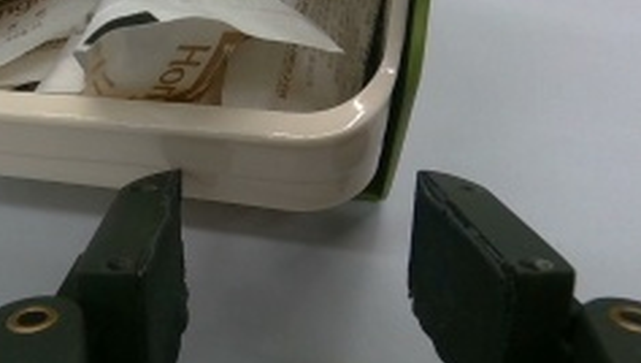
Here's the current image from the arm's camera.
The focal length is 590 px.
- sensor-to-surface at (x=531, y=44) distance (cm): 21.3
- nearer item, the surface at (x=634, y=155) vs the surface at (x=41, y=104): surface at (x=41, y=104)
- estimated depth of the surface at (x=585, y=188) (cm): 16.9
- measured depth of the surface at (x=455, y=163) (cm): 17.5
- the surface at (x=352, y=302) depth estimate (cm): 14.4
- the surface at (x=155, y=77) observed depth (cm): 10.0
